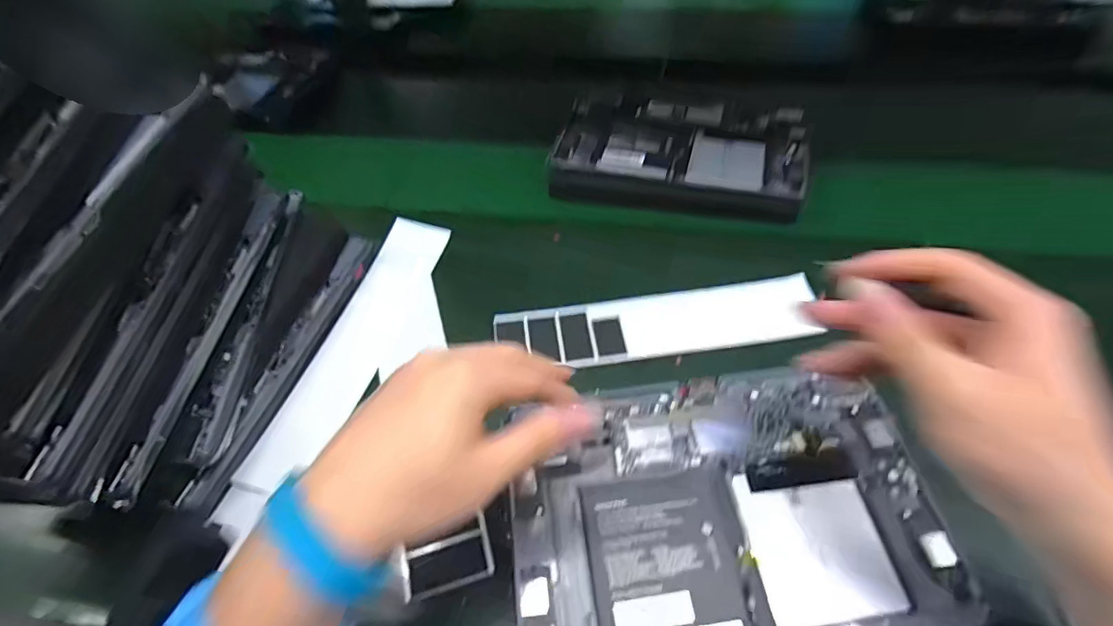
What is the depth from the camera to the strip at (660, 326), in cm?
43.7
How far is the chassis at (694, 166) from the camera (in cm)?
56.0
